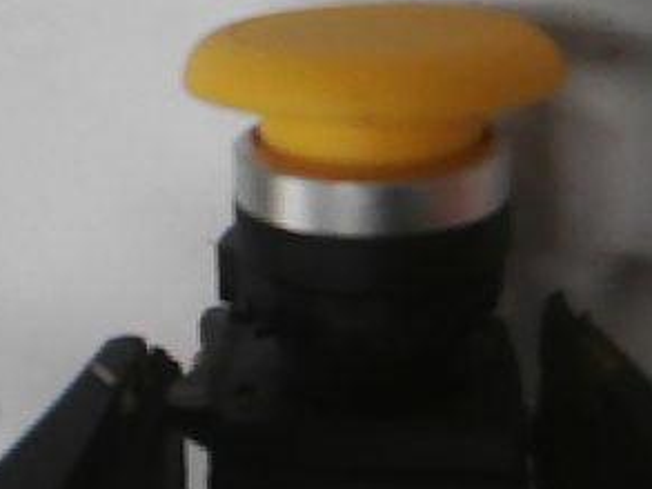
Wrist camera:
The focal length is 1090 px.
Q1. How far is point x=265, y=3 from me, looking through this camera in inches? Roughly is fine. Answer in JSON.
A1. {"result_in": 5}

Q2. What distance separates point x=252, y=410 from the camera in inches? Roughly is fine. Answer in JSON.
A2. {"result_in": 4}

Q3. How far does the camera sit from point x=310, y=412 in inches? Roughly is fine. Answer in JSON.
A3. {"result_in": 4}

